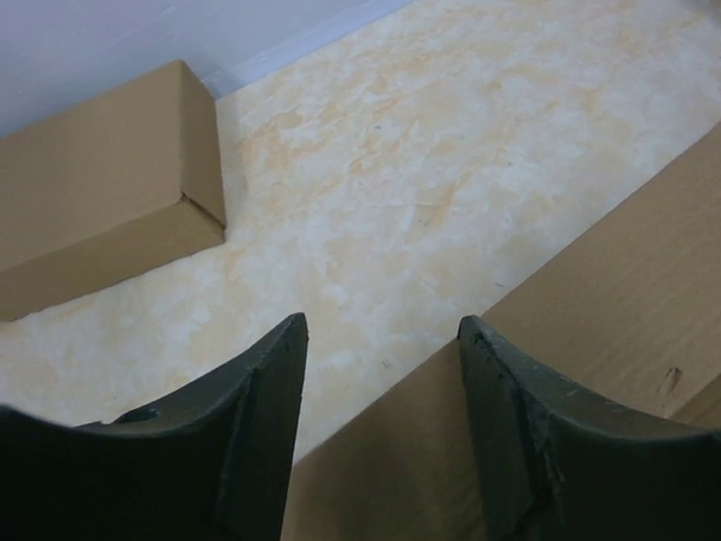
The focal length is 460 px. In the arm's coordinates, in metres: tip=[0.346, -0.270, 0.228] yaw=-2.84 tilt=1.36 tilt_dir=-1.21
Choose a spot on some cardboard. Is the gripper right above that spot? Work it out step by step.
Cardboard: pixel (112, 196)
Spot straight below the gripper: (467, 425)
Error right in the image: about -0.298 m
Error up in the image: about 0.198 m
Image right, in the arm's axes = (cos(yaw), sin(yaw)) = (cos(-2.84), sin(-2.84)) = (-0.955, -0.297)
Image up, in the arm's axes = (-sin(yaw), cos(yaw)) = (0.297, -0.955)
Move = error right * image right + error up * image up = -0.298 * (-0.955, -0.297) + 0.198 * (0.297, -0.955) = (0.343, -0.101) m
New position = tip + move = (0.346, -0.270) + (0.343, -0.101) = (0.689, -0.371) m
Length of the move = sqrt(0.343^2 + (-0.101)^2) = 0.358 m
Lined up (within 0.02 m)? 0.358 >= 0.02, so no
